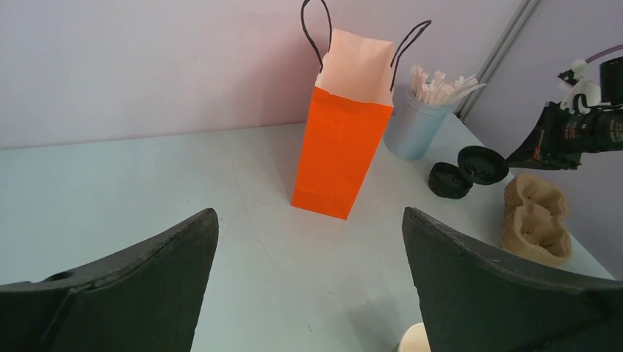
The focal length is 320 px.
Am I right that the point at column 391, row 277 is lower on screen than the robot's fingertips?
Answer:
yes
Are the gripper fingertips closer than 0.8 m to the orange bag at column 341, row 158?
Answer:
yes
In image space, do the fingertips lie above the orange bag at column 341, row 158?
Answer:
no
